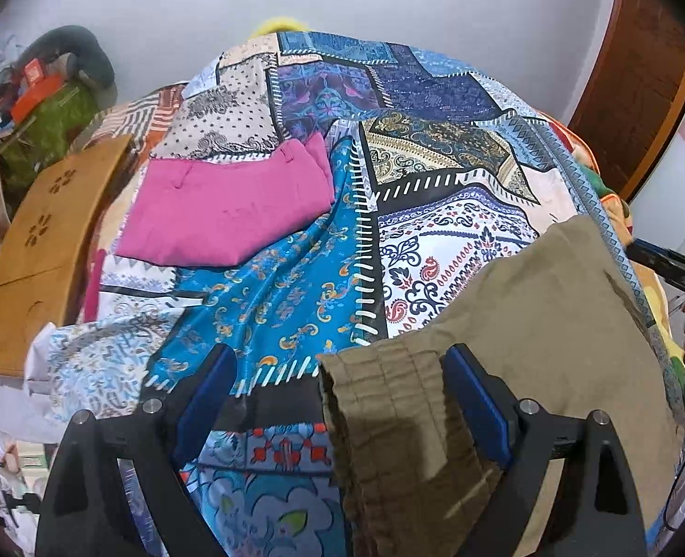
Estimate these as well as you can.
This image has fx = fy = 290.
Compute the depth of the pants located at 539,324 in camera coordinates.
The z-distance from the camera to the pants located at 539,324 is 0.145 meters.
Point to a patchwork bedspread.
293,291
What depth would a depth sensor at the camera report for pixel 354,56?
The image puts pixel 354,56 at a depth of 0.479 meters.
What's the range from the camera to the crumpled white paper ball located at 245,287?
I don't see a crumpled white paper ball.
